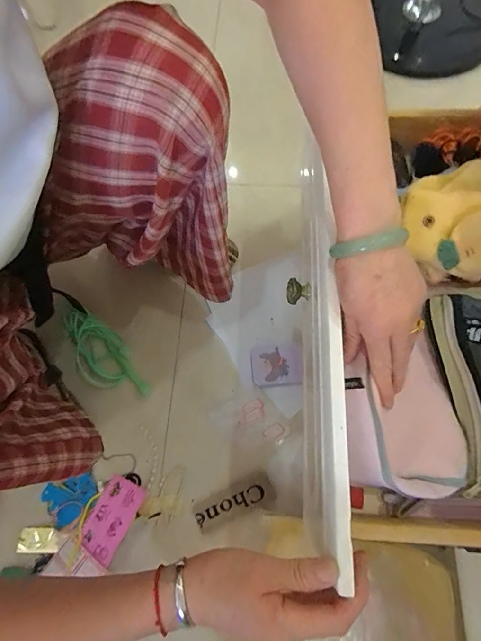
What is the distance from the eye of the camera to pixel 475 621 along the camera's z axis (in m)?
0.40

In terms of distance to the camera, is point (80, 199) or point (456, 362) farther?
point (456, 362)

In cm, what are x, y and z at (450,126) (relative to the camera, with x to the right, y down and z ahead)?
(28.3, -26.1, 48.1)

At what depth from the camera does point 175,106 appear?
0.809ft

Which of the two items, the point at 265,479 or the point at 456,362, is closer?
the point at 456,362

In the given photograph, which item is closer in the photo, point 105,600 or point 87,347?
point 105,600

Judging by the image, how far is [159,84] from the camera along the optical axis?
0.24 metres

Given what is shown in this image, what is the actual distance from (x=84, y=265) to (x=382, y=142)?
551 millimetres

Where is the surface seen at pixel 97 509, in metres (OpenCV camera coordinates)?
(-0.208, 0.274, 0.519)

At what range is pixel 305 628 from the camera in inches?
9.82

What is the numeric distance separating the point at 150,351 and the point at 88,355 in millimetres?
100

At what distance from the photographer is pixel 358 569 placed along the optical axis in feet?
0.88

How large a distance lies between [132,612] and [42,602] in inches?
2.62

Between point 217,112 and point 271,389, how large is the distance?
41.7cm

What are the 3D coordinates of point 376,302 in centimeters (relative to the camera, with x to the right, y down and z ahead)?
(11.4, -1.5, 30.1)

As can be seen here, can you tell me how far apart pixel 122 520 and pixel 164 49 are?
54.6cm

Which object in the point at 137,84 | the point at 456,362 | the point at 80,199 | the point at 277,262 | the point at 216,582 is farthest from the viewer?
the point at 277,262

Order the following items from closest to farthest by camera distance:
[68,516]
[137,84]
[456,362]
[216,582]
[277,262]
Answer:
[137,84] → [216,582] → [456,362] → [68,516] → [277,262]

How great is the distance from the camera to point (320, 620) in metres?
0.25

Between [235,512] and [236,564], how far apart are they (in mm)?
252

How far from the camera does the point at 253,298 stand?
64.9 centimetres

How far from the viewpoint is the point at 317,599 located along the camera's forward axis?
0.856 ft

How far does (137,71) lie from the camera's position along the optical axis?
234mm
